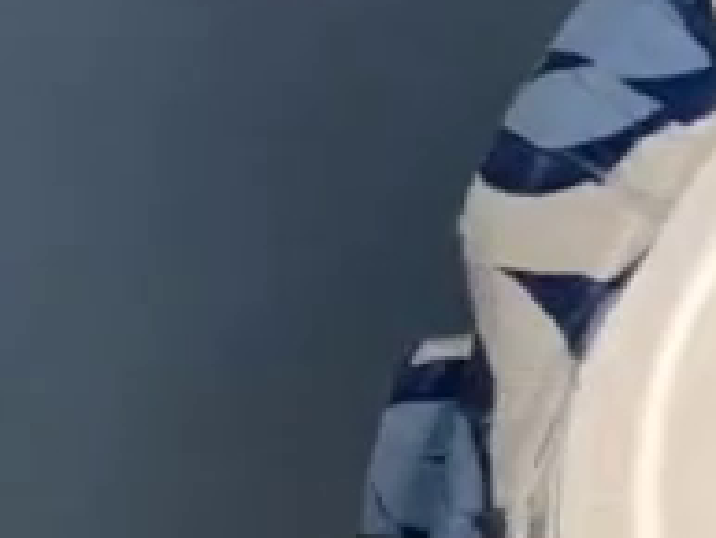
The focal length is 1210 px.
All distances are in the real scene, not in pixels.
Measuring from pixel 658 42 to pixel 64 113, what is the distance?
0.073 metres

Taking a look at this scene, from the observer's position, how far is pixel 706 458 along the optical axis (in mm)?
136

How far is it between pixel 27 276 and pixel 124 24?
3.2 centimetres

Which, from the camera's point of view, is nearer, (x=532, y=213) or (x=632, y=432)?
(x=532, y=213)

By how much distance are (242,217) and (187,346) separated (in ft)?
0.060

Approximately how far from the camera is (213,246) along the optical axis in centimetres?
14.4

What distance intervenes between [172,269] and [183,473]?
29 mm

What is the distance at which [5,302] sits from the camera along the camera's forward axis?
5.60 inches

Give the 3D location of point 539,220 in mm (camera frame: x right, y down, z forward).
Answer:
(13, -3, 88)

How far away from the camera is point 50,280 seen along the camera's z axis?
0.467 ft

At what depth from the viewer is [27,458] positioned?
0.150m

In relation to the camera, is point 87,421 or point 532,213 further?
point 87,421

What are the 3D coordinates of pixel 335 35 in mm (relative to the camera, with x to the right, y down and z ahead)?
(-3, -26, 137)

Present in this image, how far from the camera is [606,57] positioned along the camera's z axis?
84 millimetres

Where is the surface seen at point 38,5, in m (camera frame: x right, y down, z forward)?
(-0.034, -0.028, 0.130)

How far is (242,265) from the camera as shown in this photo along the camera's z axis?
14.5 centimetres

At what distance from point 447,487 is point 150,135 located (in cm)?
6.1

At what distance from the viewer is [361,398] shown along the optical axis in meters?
0.157

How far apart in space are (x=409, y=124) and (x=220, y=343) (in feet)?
0.116

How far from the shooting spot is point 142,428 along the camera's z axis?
151 mm
